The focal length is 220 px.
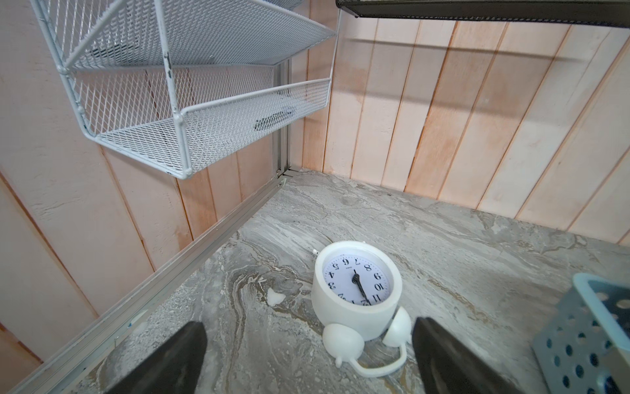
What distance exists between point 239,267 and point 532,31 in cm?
50.6

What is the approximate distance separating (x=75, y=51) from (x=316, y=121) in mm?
389

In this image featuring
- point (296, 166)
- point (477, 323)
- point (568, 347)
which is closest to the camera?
point (568, 347)

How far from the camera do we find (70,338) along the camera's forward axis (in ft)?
0.763

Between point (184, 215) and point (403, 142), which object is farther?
point (403, 142)

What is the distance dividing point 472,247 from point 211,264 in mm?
364

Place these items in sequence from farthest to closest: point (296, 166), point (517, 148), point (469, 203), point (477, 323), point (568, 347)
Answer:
point (296, 166), point (469, 203), point (517, 148), point (477, 323), point (568, 347)

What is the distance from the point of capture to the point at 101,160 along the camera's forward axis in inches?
8.95

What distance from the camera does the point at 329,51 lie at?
16.72 inches

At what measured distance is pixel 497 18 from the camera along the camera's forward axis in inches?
10.71

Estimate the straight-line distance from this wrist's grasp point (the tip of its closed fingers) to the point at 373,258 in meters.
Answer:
0.167

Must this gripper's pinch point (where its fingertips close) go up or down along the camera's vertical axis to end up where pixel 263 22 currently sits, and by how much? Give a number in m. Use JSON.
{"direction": "up", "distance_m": 0.212}

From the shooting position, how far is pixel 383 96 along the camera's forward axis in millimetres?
421

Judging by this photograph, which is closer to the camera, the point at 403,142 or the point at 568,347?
the point at 568,347

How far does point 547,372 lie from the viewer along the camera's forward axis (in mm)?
187

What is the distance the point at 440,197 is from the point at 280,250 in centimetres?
34.7

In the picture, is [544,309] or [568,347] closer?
[568,347]

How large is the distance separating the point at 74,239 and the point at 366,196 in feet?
1.319

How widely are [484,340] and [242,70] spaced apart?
44.7 centimetres

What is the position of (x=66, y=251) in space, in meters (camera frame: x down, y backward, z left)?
(0.046, -0.218, 0.240)

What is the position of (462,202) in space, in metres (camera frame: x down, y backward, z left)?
(0.001, -0.431, -0.299)

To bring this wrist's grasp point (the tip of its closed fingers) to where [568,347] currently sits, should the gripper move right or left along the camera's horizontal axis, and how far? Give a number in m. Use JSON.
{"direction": "right", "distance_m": 0.199}

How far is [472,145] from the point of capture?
395 mm

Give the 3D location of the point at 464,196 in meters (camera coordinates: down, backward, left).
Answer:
(-0.009, -0.428, -0.301)

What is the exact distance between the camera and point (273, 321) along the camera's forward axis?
0.717 ft

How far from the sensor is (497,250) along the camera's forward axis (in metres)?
0.322

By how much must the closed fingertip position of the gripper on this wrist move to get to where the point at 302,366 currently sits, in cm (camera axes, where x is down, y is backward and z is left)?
(8.2, -9.3, 0.6)
